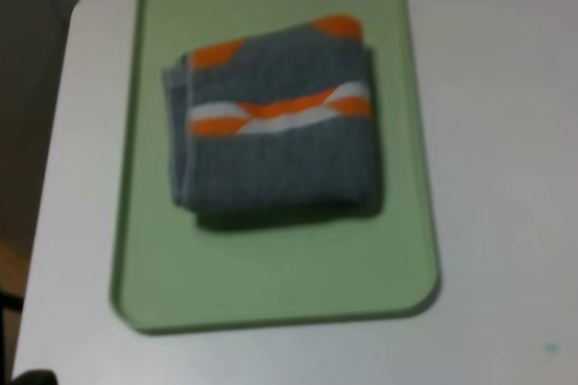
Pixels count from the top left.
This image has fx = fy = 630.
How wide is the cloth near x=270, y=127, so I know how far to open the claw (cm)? 17 cm
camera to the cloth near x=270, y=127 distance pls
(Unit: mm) 517 mm
